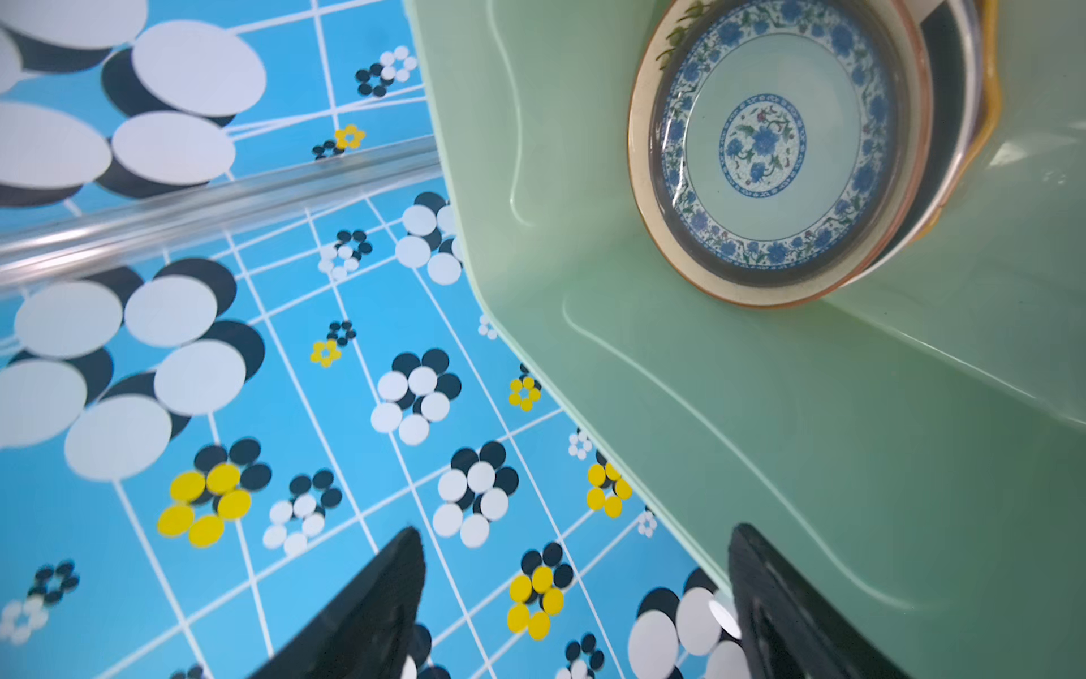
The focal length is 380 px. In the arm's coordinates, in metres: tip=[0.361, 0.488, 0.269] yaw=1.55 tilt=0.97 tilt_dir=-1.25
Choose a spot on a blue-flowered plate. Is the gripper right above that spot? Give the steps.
Blue-flowered plate: pixel (782, 104)
Spot straight below the gripper: (950, 235)
Error right in the picture ~ -0.089 m
Error up in the picture ~ 0.048 m
Picture right, in the arm's axes = (cos(yaw), sin(yaw)) = (cos(1.55), sin(1.55)) = (0.021, 1.000)
Picture up, in the arm's axes = (-sin(yaw), cos(yaw)) = (-1.000, 0.021)
Move = error right * picture right + error up * picture up = -0.089 * (0.021, 1.000) + 0.048 * (-1.000, 0.021) = (-0.050, -0.088) m
Target = tip + move = (0.361, 0.488) + (-0.050, -0.088) = (0.311, 0.400) m
Length of the move = sqrt((-0.050)**2 + (-0.088)**2) = 0.101 m
Lined up (within 0.02 m)? 0.101 >= 0.02, so no
